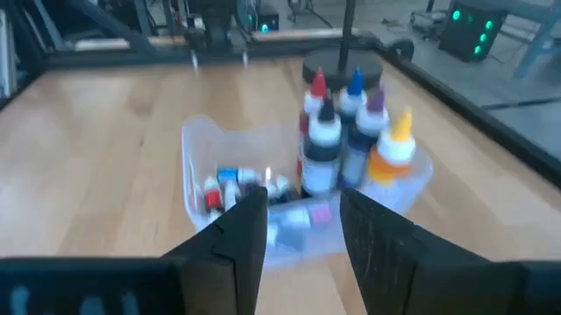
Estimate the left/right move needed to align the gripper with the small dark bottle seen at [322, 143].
26 mm right
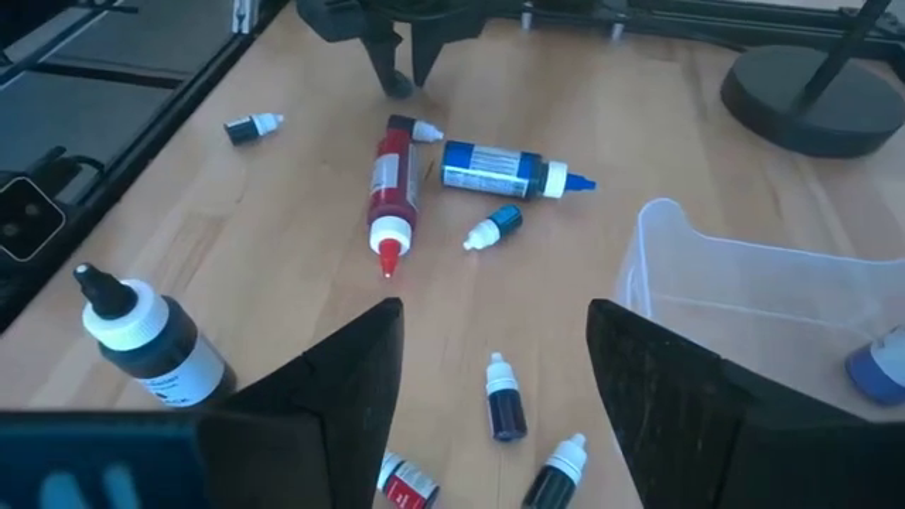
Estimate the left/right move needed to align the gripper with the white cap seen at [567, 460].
48 mm right
